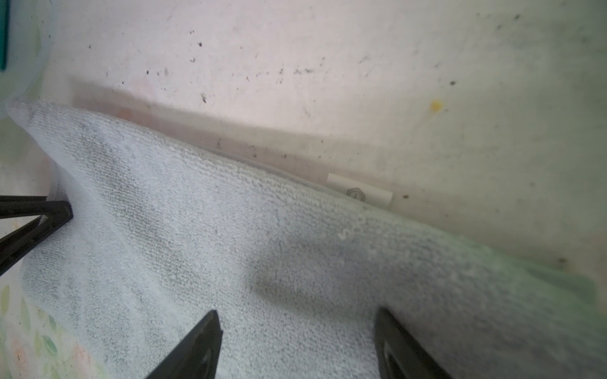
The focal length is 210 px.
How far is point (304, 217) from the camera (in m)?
0.094
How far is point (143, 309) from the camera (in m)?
0.140
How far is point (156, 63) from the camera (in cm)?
14.6
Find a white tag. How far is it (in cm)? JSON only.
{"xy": [371, 195], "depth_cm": 9.9}
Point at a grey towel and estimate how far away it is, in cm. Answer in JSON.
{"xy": [194, 232], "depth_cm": 11.9}
